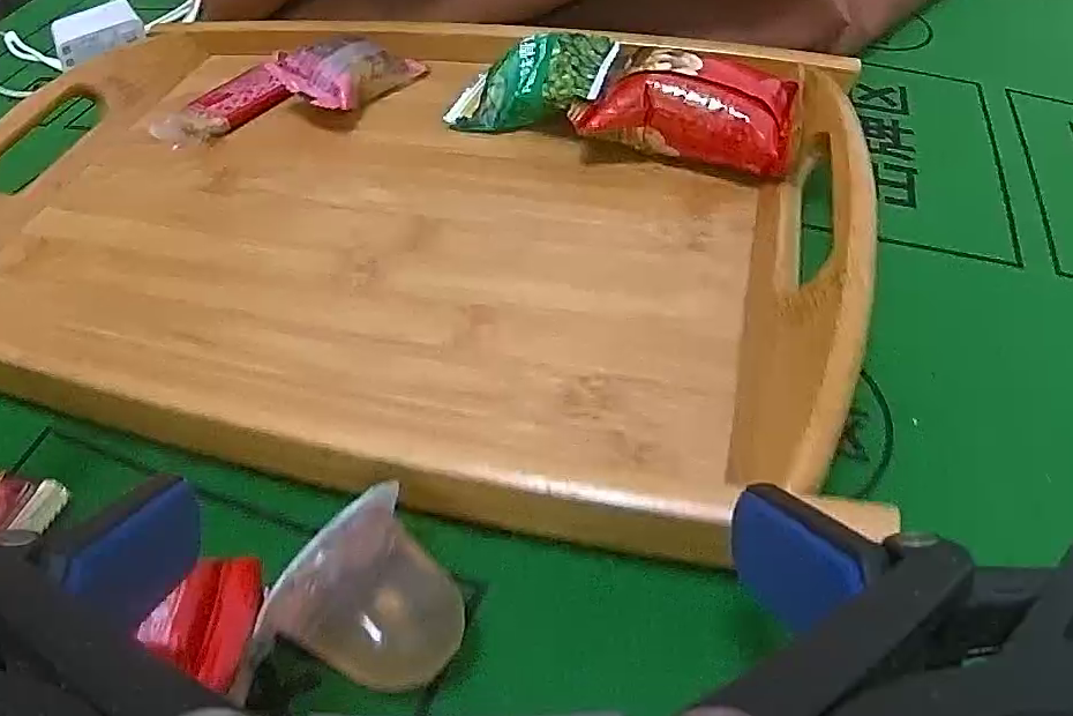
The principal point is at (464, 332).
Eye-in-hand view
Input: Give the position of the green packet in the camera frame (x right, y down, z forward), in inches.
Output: 1.3, -3.3, 13.3
